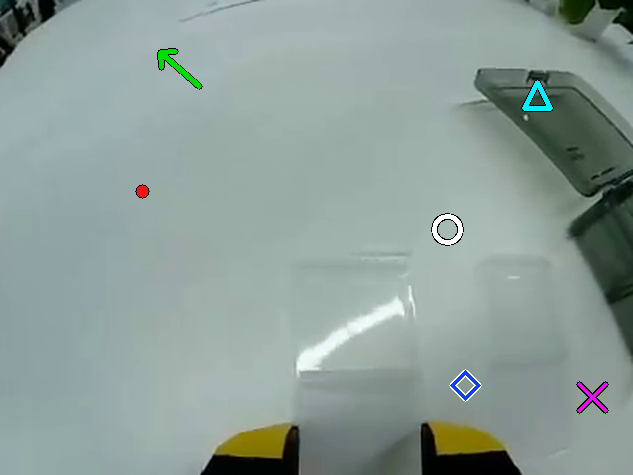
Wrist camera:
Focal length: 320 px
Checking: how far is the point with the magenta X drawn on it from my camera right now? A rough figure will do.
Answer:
around 113 millimetres
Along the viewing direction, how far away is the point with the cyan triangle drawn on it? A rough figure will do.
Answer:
around 195 millimetres
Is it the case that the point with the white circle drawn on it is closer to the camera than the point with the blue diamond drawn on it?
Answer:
nope
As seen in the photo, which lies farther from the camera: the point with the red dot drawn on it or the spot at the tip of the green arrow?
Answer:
the spot at the tip of the green arrow
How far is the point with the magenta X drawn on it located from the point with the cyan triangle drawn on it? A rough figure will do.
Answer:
around 224 millimetres
